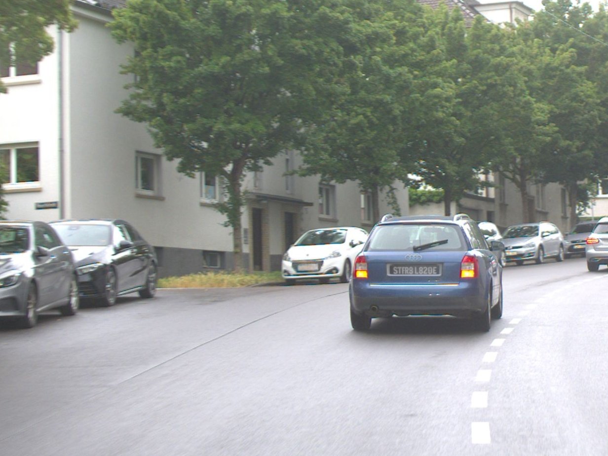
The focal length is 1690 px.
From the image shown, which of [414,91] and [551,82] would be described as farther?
[551,82]

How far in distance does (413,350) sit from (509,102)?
4296 centimetres

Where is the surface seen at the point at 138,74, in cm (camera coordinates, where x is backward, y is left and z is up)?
(-4648, 451, 417)

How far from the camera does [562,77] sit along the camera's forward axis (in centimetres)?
6688

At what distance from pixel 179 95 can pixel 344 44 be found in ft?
14.1

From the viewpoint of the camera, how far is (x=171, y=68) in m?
41.9

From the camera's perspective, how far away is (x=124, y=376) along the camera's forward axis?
49.6 ft

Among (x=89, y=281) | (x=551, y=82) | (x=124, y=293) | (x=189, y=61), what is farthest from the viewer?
(x=551, y=82)

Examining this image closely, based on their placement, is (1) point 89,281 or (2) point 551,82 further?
(2) point 551,82

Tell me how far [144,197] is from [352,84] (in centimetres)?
696

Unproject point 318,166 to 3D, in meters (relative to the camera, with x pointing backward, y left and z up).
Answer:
(-52.00, -0.44, 1.88)

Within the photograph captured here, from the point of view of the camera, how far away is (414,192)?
65078mm

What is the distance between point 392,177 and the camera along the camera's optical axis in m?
52.3

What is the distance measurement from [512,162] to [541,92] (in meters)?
6.83

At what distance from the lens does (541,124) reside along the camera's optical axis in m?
61.3

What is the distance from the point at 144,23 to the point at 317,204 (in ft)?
49.4

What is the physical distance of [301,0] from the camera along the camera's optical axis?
4191cm

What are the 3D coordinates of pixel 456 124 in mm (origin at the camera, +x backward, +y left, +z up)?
(-56998, -5154, 3470)

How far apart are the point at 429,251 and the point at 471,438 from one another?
8857 mm

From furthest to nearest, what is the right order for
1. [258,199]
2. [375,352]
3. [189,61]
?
[258,199] > [189,61] > [375,352]

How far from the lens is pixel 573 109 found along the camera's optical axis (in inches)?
2625

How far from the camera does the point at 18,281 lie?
22.1 metres

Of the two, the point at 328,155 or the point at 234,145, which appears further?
the point at 328,155
